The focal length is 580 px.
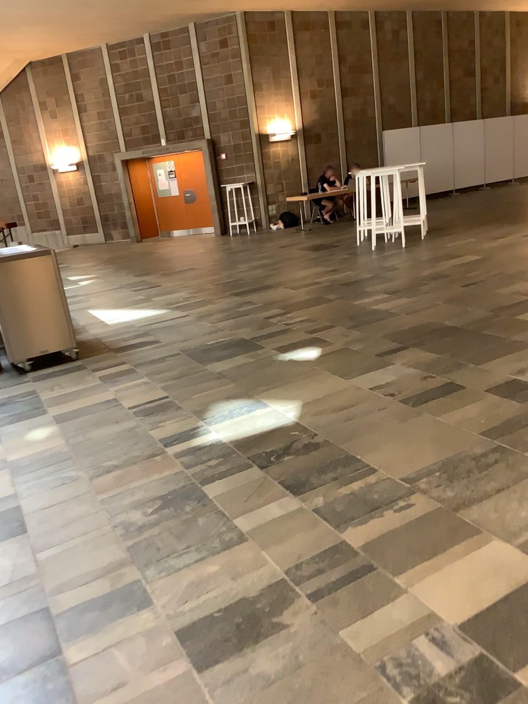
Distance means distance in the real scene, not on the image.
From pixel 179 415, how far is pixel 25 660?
192 cm

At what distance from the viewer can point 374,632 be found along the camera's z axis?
6.12 feet

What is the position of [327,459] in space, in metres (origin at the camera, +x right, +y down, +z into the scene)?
(0.33, 0.58, 2.97)

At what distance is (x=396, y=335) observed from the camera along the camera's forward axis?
4.75 metres

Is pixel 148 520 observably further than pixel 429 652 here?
Yes

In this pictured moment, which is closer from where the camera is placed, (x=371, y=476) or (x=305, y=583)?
(x=305, y=583)

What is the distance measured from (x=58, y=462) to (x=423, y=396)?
7.20 feet

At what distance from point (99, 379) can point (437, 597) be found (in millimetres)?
3314

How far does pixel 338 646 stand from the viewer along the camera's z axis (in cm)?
183

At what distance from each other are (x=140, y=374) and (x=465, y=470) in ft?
8.96

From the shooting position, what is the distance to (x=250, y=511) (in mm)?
2607

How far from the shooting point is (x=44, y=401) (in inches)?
170

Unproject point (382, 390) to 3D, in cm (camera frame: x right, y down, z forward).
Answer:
(77, 30, 376)

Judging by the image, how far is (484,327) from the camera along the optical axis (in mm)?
4625

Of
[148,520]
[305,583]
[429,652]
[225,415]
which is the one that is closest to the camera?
[429,652]

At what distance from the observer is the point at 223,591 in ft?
6.99

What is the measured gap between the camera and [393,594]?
2020 mm

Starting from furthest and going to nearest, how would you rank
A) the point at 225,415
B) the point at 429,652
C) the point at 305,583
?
the point at 225,415
the point at 305,583
the point at 429,652

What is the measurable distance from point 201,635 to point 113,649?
11.5 inches

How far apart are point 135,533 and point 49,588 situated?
41 centimetres

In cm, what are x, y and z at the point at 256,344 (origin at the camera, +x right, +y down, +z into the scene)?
(-6, 0, 499)

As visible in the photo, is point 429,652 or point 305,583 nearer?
point 429,652

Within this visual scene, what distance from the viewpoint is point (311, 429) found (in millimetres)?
3355
